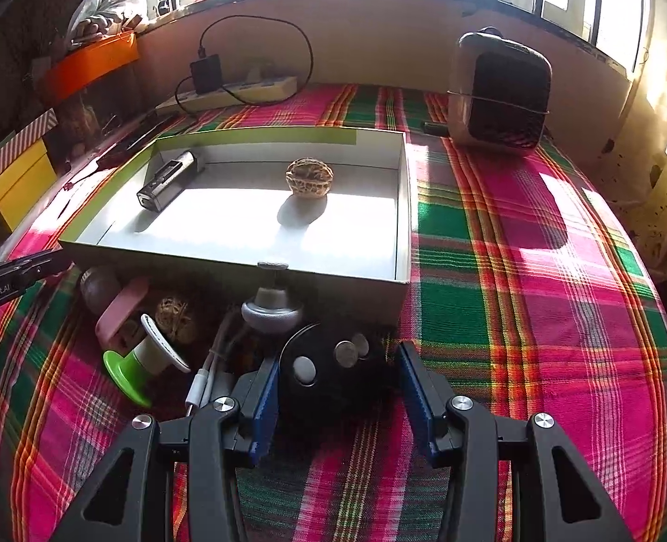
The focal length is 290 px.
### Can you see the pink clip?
Yep

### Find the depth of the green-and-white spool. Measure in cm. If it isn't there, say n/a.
Around 9.9 centimetres.

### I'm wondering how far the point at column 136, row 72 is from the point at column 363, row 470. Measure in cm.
Close to 76.2 centimetres.

